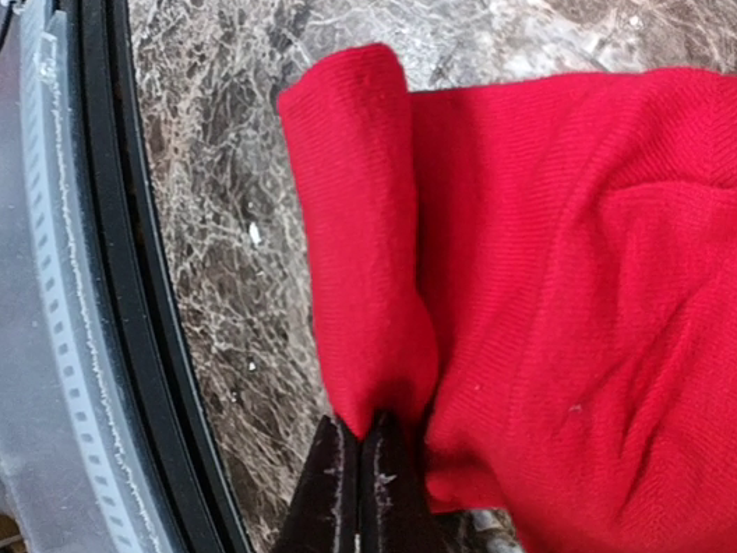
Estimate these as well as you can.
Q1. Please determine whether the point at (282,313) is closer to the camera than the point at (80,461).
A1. Yep

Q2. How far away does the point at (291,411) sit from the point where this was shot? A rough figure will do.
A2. 11 centimeters

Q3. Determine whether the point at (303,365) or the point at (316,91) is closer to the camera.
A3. The point at (316,91)

